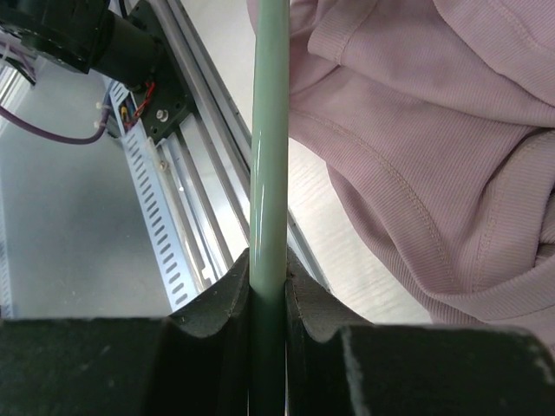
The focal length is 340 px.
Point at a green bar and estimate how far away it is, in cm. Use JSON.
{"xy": [270, 116], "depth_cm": 10.9}
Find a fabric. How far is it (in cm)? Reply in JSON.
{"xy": [422, 99], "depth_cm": 18.5}
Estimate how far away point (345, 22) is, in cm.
19.8
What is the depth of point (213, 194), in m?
0.319
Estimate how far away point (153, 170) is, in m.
0.373
